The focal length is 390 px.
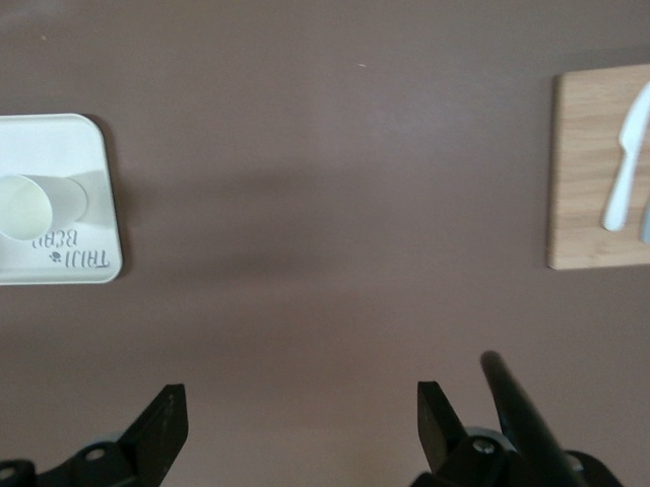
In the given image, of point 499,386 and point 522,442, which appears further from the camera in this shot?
point 499,386

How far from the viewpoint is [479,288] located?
1.721 feet

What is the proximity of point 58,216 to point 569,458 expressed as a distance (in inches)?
21.30

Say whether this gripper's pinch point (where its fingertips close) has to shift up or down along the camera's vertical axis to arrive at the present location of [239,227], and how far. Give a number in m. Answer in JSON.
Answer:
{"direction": "up", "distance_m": 0.083}

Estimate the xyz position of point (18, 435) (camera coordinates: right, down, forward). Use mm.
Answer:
(-478, 296, 605)

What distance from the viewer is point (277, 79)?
1.546 feet

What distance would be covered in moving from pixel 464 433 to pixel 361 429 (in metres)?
0.516

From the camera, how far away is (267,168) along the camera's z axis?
0.497 m

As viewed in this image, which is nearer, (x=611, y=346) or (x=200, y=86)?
(x=200, y=86)

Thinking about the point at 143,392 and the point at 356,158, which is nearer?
the point at 356,158

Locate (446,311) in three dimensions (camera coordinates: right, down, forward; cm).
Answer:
(16.2, 9.1, 53.3)

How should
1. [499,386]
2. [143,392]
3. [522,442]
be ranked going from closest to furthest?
[522,442] → [499,386] → [143,392]

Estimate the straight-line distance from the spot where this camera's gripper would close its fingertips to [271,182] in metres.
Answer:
0.370

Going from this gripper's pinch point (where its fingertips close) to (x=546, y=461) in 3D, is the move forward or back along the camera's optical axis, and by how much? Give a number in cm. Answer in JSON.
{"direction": "back", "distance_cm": 6.6}

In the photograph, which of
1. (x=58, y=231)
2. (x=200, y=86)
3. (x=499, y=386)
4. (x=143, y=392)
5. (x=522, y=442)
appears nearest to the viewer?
(x=522, y=442)

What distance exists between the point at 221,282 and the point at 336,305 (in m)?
0.159

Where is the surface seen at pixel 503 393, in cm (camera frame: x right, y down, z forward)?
(6.4, 5.4, 14.1)

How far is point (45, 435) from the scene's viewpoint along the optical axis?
0.603 metres

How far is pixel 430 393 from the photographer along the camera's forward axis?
135 millimetres

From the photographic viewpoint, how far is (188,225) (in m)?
0.518

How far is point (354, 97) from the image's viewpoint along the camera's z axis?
1.554 feet

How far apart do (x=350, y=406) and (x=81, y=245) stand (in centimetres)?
43.8

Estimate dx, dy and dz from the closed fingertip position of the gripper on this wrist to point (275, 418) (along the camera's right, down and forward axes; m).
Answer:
(-0.066, 0.198, 0.417)

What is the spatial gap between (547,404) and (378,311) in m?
0.285

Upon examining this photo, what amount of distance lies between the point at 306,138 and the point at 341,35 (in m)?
0.125

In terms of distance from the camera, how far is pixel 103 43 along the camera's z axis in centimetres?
46.7

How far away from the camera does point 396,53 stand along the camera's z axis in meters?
0.460
